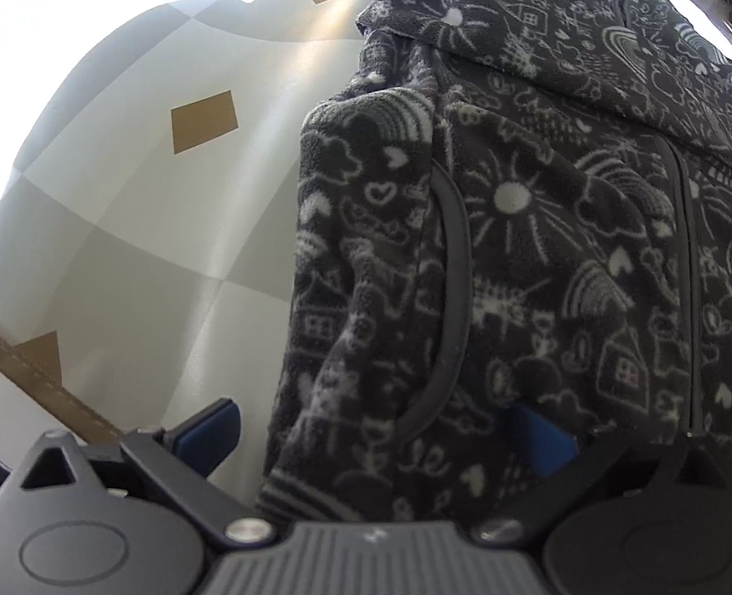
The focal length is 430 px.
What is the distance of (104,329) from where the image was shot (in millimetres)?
158

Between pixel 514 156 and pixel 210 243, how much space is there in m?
0.132

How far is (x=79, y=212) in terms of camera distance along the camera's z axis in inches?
6.96

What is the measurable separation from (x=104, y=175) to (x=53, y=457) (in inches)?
6.38

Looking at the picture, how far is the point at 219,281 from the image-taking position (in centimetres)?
17.2

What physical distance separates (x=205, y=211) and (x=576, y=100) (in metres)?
0.192

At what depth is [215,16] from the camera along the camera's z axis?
0.844ft

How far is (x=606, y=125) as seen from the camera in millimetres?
185

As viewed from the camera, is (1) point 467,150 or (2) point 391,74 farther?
(2) point 391,74

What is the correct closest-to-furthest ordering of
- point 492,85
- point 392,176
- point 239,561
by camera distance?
point 239,561 → point 392,176 → point 492,85

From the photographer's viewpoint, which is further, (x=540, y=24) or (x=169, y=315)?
(x=540, y=24)

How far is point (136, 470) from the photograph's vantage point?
0.079 meters

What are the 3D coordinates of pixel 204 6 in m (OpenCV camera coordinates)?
(-0.127, -0.227, 0.262)

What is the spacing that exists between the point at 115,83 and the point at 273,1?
144 millimetres

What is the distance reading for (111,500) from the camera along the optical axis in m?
0.061

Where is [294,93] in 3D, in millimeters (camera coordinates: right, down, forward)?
(-40, -115, 221)

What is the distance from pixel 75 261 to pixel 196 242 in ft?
0.205

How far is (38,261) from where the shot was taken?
165mm

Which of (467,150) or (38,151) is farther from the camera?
(38,151)

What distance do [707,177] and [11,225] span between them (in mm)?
385

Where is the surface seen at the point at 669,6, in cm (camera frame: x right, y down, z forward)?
(29.2, -28.6, 26.3)

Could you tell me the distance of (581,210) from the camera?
0.152 metres

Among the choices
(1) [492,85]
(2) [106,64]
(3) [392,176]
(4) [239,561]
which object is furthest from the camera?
(2) [106,64]
